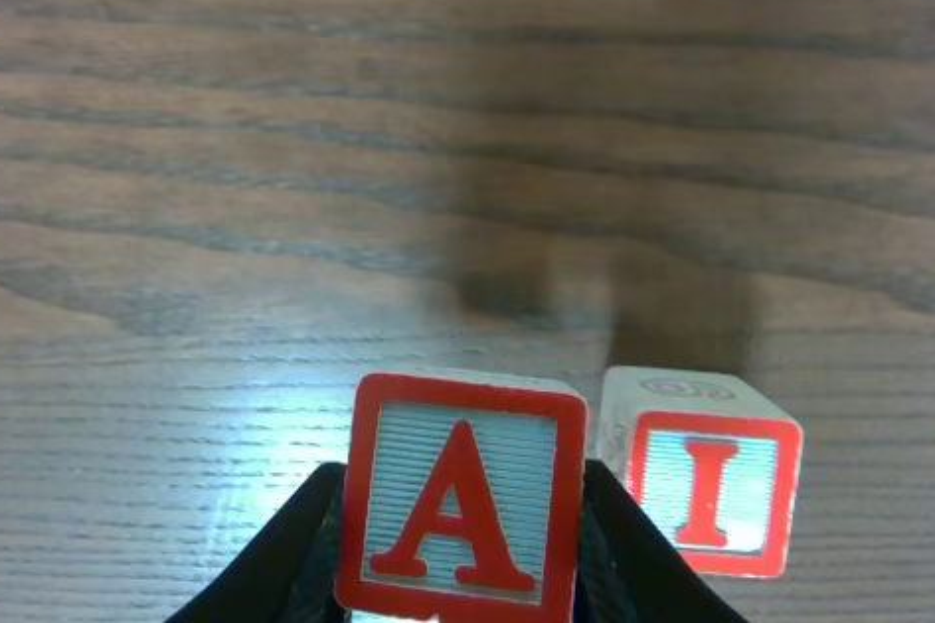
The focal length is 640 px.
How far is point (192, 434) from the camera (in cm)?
15.0
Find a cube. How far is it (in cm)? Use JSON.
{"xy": [461, 505], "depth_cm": 7.9}
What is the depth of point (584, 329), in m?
0.142
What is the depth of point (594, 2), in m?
0.135
